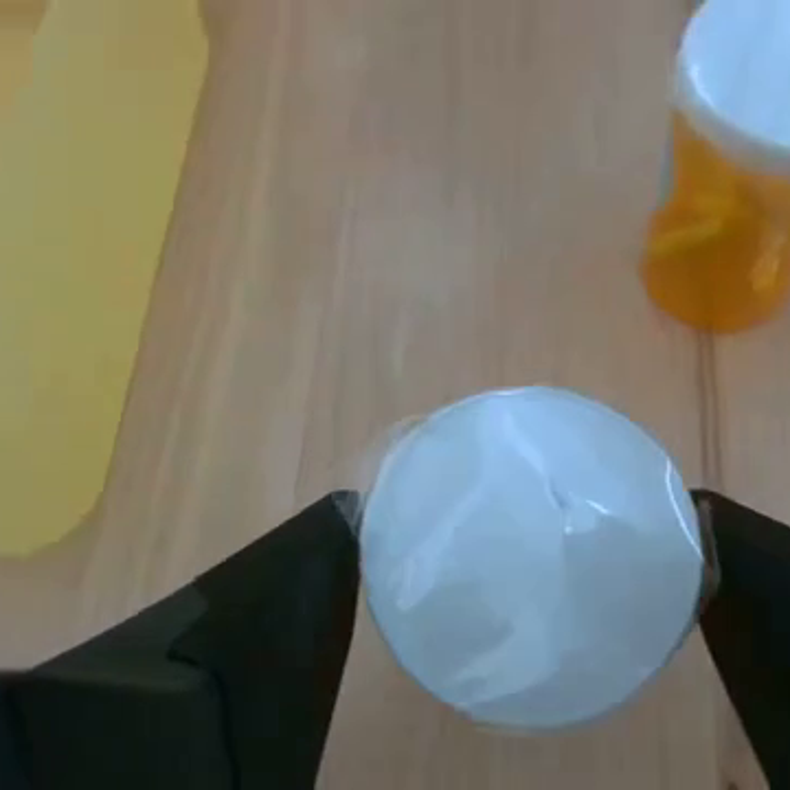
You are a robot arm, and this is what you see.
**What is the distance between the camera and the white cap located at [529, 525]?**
Maybe 8.8 centimeters.

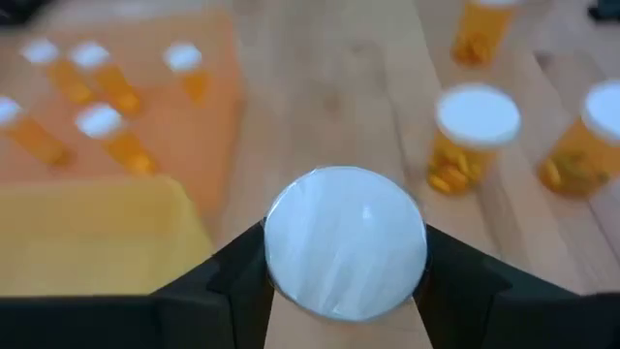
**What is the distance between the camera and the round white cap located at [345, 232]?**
Maybe 8.7 centimeters.

